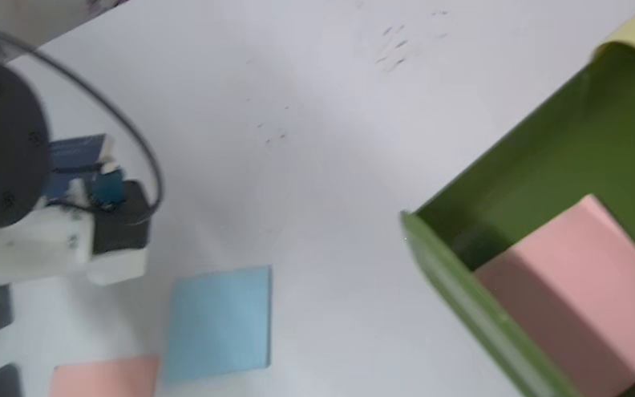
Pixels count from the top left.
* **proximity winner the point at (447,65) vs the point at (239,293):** the point at (239,293)
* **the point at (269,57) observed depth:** 23 inches
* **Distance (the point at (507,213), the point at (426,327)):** 6 inches
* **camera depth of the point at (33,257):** 11 inches
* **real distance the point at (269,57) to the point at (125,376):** 13 inches
